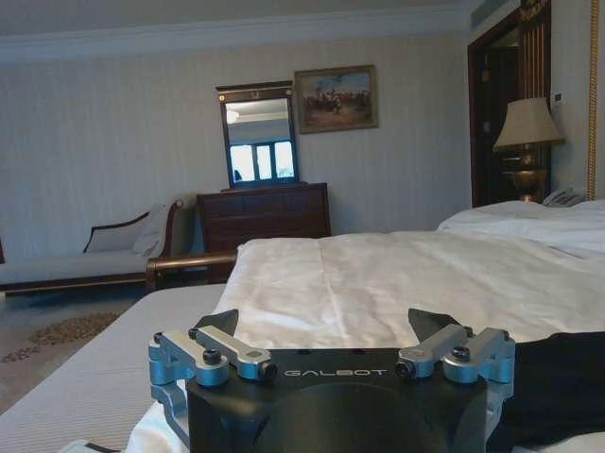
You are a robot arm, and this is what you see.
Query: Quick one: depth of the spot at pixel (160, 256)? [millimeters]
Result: 3065 millimeters
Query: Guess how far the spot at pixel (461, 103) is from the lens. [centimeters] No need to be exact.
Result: 380 centimeters
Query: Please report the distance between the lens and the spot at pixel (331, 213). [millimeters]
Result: 3857 millimeters
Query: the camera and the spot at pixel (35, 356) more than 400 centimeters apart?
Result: No
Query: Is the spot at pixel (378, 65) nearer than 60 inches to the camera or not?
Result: No
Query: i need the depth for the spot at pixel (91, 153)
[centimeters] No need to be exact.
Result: 366 centimeters
